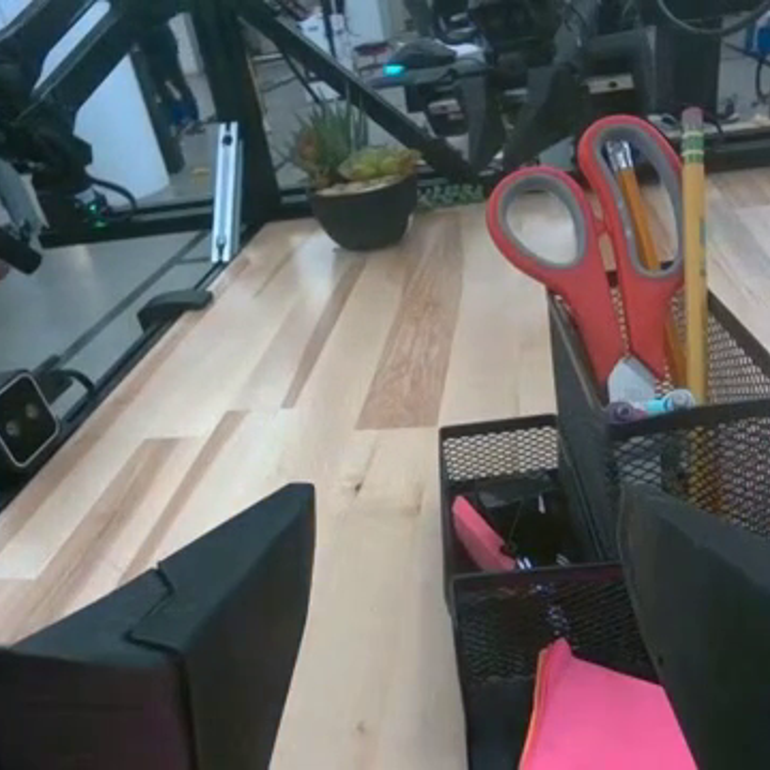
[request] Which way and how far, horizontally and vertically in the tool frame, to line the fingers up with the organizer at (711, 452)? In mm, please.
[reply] 75 mm to the right, 28 mm down
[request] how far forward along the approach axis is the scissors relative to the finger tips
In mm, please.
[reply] about 160 mm
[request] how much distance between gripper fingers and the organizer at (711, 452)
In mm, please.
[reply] about 112 mm
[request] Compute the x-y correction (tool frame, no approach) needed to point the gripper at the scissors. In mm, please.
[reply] 54 mm to the right, 3 mm up
